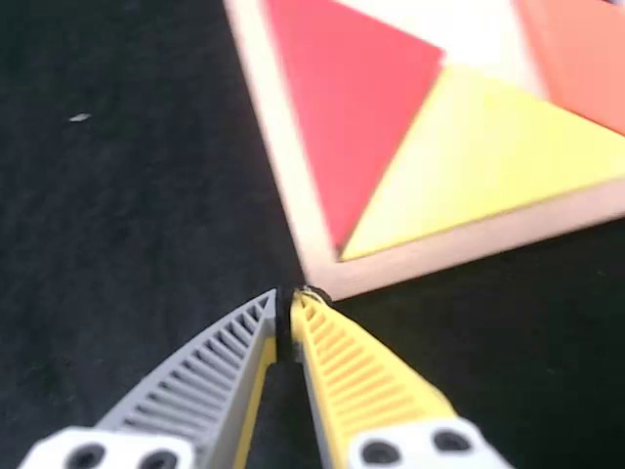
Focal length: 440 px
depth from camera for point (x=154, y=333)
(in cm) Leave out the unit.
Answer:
13.8
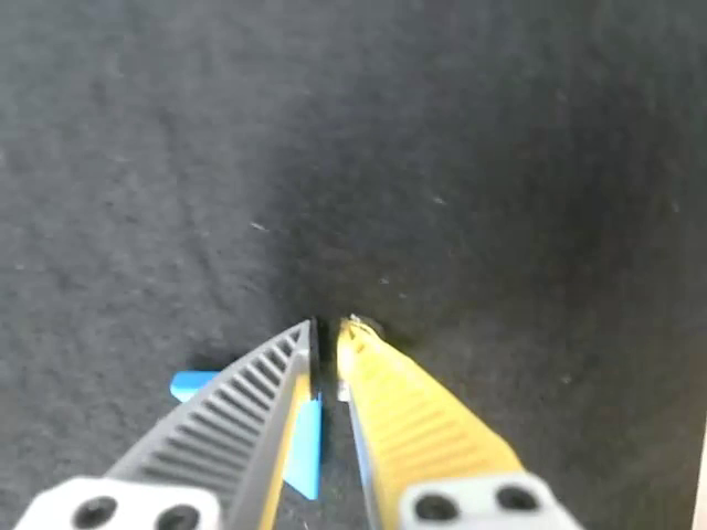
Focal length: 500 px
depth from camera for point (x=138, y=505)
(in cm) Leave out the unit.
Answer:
6.9
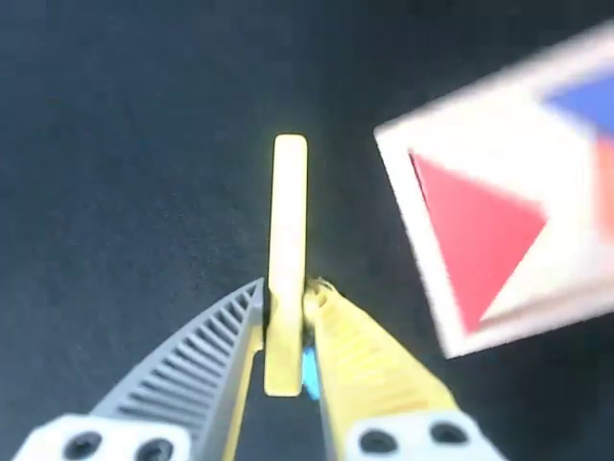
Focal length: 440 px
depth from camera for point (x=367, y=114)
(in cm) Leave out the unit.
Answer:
17.8
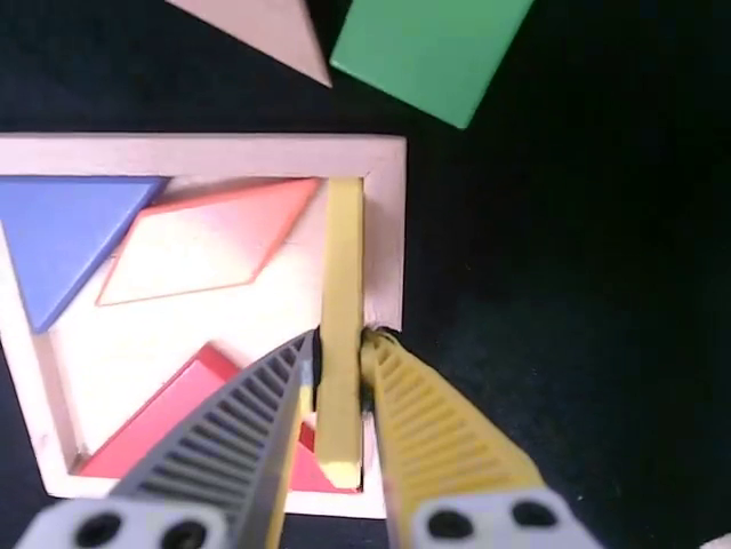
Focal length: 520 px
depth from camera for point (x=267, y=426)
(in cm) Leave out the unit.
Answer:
9.3
